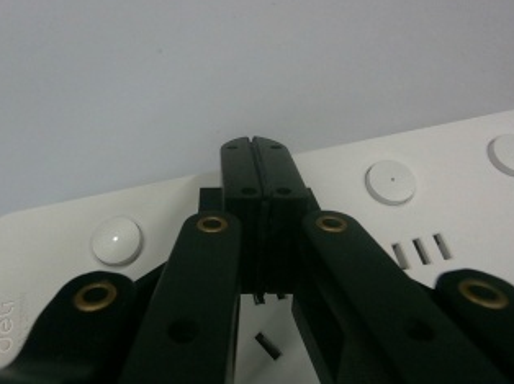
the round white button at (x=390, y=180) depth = 11 cm.
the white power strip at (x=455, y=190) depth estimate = 11 cm.
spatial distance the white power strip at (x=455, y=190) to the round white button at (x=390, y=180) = 2 cm.
